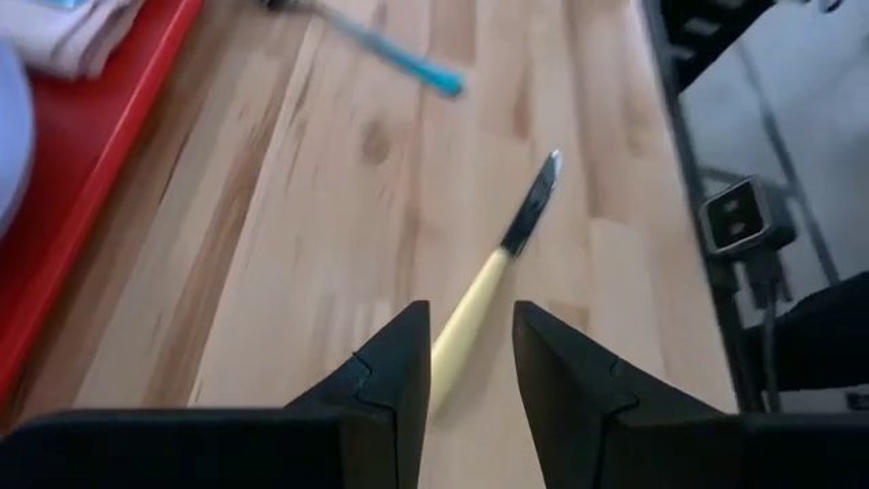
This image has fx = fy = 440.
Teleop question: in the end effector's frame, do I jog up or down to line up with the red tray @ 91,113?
Up.
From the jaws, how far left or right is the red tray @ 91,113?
20.6 centimeters to the left.
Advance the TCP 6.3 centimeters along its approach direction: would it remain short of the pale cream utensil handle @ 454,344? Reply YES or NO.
YES.
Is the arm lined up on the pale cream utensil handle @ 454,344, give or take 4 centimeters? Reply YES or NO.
NO.
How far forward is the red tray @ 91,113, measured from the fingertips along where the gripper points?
Roughly 16.0 centimeters.
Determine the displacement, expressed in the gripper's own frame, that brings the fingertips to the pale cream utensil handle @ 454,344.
0.2 centimeters to the left, 7.1 centimeters down and 10.4 centimeters forward.
